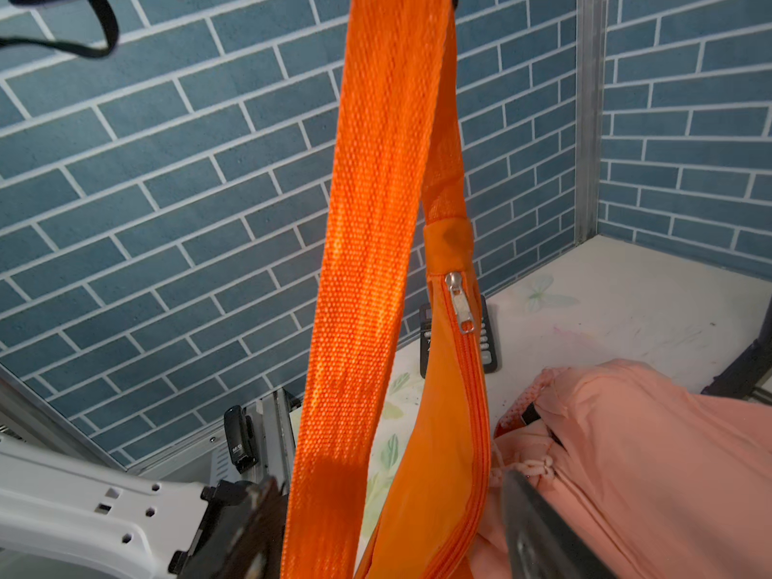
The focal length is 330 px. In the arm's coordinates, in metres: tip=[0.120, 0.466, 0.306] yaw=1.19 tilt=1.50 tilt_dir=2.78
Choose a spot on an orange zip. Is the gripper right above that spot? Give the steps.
Orange zip: at (473, 360)
Going straight down, the gripper lands at: (384, 485)
Error right in the picture ≈ 0.038 m
Error up in the picture ≈ 0.077 m
Picture right, in the arm's axes = (cos(yaw), sin(yaw)) = (cos(1.19), sin(1.19)) = (0.372, 0.928)
Picture up, in the arm's axes = (-sin(yaw), cos(yaw)) = (-0.928, 0.372)
Move = error right × picture right + error up × picture up = 0.038 × (0.372, 0.928) + 0.077 × (-0.928, 0.372) = (-0.057, 0.064) m
Goal = tip + move = (0.120, 0.466) + (-0.057, 0.064) = (0.063, 0.530) m
Length of the move = √((-0.057)² + 0.064²) = 0.086 m
Lined up (within 0.02 m)? 0.086 ≥ 0.02, so no
